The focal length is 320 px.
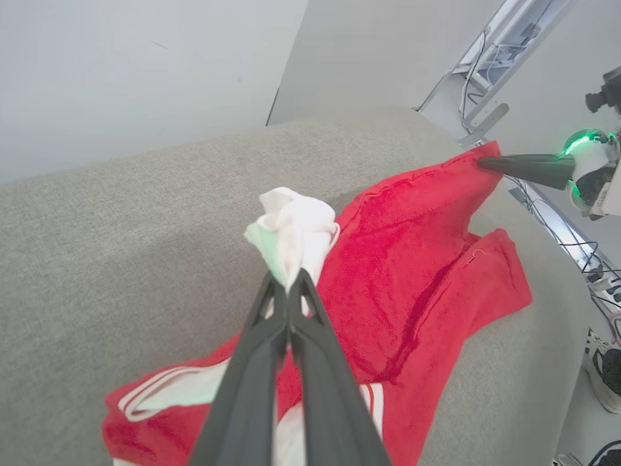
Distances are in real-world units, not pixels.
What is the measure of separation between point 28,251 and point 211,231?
138 millimetres

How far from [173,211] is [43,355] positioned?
14.6 cm

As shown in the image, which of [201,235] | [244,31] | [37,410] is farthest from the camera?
[244,31]

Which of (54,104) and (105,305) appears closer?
(105,305)

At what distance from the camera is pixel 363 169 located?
1.462 ft

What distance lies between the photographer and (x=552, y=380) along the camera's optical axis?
0.374 meters

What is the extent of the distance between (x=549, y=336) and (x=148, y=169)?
0.515 meters

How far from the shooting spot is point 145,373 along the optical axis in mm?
201

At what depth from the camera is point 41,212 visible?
0.239 metres

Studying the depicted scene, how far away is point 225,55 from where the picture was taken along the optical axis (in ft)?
1.423

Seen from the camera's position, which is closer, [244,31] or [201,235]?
[201,235]

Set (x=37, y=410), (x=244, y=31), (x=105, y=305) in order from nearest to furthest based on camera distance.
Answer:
(x=37, y=410)
(x=105, y=305)
(x=244, y=31)

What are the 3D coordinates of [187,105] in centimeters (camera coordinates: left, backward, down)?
(18.5, -45.9, -19.4)

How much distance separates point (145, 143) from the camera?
18.13 inches

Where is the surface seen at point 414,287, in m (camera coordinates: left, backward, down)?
(-0.109, -0.343, 0.057)

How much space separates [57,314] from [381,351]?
254 mm

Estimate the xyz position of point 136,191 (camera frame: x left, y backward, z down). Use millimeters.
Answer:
(163, -284, -39)

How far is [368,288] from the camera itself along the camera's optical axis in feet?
1.050

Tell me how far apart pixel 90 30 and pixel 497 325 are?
0.556 metres

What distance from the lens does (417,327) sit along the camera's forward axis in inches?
12.16

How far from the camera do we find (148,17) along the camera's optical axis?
0.333 meters

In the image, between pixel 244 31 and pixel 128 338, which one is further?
pixel 244 31

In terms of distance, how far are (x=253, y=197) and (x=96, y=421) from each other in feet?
0.738
